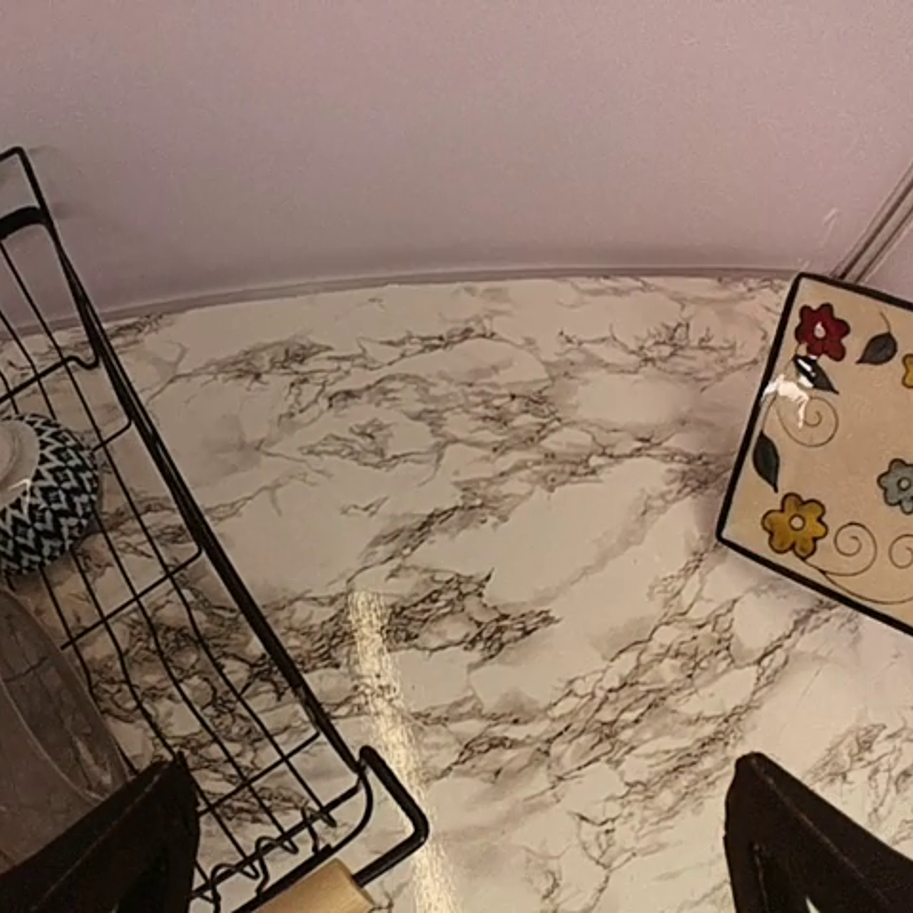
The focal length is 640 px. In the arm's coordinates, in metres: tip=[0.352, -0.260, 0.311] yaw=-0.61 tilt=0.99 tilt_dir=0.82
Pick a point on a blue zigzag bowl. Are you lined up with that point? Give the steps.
Blue zigzag bowl: at (25, 489)
Spot straight below the gripper: (366, 816)
Offset right in the picture ~ -0.226 m
Offset up in the picture ~ 0.165 m
Picture right, in the arm's axes = (cos(yaw), sin(yaw)) = (cos(-0.61), sin(-0.61)) = (0.820, -0.573)
Picture up, in the arm's axes = (-sin(yaw), cos(yaw)) = (0.573, 0.820)
Move = offset right * picture right + offset up * picture up = -0.226 * (0.820, -0.573) + 0.165 * (0.573, 0.820) = (-0.091, 0.265) m
Goal = tip + move = (0.352, -0.260) + (-0.091, 0.265) = (0.261, 0.005) m
Length of the move = sqrt((-0.091)**2 + 0.265**2) = 0.280 m
Lined up (within 0.02 m)? 0.280 >= 0.02, so no
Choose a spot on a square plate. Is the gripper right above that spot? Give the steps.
Square plate: at (849, 499)
Spot straight below the gripper: (366, 816)
Offset right in the picture ~ 0.321 m
Offset up in the picture ~ 0.183 m
Picture right, in the arm's axes = (cos(yaw), sin(yaw)) = (cos(-0.61), sin(-0.61)) = (0.820, -0.573)
Picture up, in the arm's axes = (-sin(yaw), cos(yaw)) = (0.573, 0.820)
Move = offset right * picture right + offset up * picture up = 0.321 * (0.820, -0.573) + 0.183 * (0.573, 0.820) = (0.368, -0.034) m
Goal = tip + move = (0.352, -0.260) + (0.368, -0.034) = (0.720, -0.294) m
Length of the move = sqrt(0.368**2 + (-0.034)**2) = 0.370 m
Lined up (within 0.02 m)? 0.370 >= 0.02, so no
